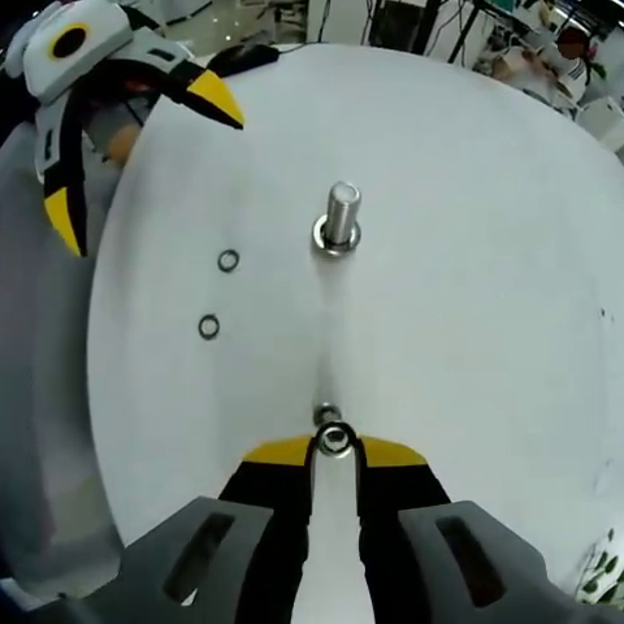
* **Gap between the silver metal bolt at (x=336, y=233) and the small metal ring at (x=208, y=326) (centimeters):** 9.1 cm
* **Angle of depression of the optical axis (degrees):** 78°
